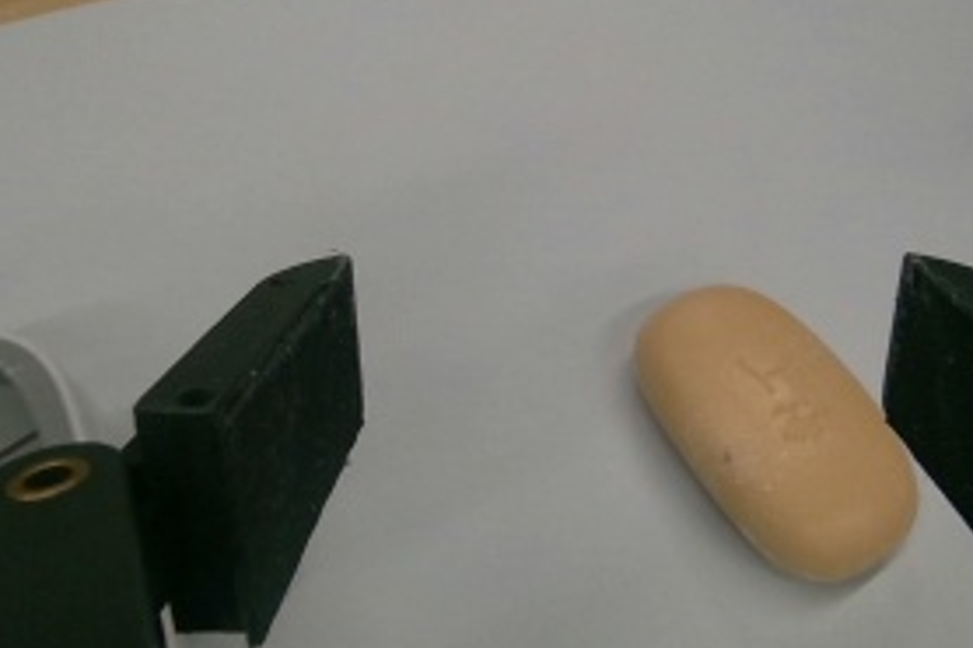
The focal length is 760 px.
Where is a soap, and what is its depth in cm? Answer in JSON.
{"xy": [771, 429], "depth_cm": 20.4}
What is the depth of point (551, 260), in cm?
26.6
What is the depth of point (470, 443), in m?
0.224
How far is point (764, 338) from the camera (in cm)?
22.2
